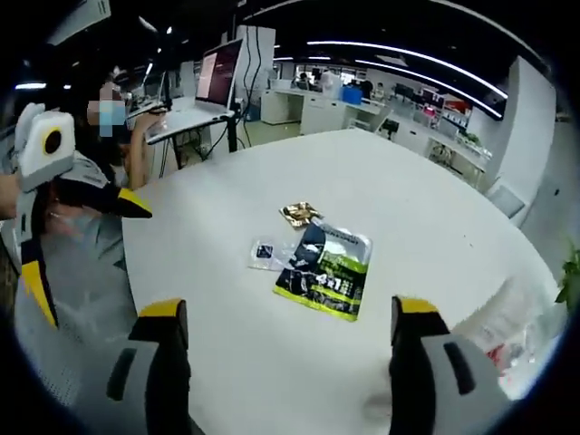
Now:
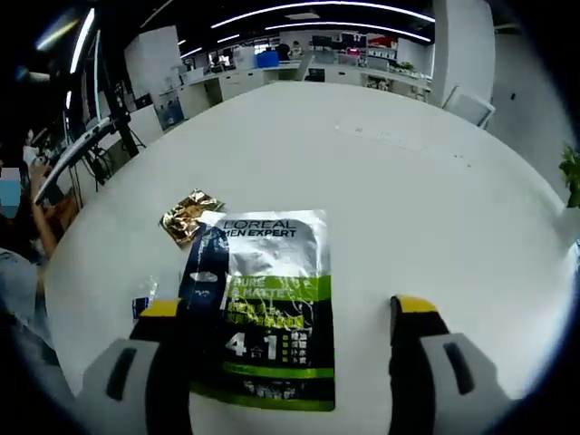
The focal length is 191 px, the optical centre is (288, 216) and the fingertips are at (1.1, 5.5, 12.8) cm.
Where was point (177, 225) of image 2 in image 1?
[294, 217]
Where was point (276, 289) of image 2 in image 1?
[344, 262]
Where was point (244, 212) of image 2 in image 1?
[334, 225]
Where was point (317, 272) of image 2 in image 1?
[363, 262]
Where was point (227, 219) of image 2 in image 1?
[325, 225]
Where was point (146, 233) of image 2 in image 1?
[263, 212]
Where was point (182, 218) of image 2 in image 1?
[297, 214]
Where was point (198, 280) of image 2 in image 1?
[307, 248]
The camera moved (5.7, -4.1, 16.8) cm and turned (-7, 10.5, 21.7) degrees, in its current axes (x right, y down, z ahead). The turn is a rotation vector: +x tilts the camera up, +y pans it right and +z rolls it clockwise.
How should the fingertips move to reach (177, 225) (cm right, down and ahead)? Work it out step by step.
In image 1: (294, 217)
Lens distortion: too large to triangulate
Depth by eye ≈ 17.8 cm
Right of the camera ≈ -11.9 cm
Down from the camera ≈ 1.0 cm
Offset = (right, down, depth) - fingertips = (-11.9, 1.0, 17.8) - (1.1, 5.5, 12.8) = (-13.0, -4.5, 5.0) cm
Between the fingers? no
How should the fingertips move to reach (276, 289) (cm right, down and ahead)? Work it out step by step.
In image 1: (344, 262)
Lens distortion: small
Without the rotation = (344, 262) rotated by (7, -10.5, -21.7) degrees = (316, 221)
Shift in y = 221 - 289 = -68 px
Pixels from centre = 221 - 216 = 5 px
Depth = (focal length × move down - pixels from centre × move ahead) / shift = (191 × (-4.1) - 5 × 16.8) / (-68) = (-783.1 - 84) / (-68) = -867.1 / (-68) = 12.8 cm
Right of the camera ≈ -0.8 cm
Down from the camera ≈ 5.2 cm
Offset = (right, down, depth) - fingertips = (-0.8, 5.2, 12.8) - (1.1, 5.5, 12.8) = (-1.9, -0.3, 0.0) cm
Between the fingers? yes
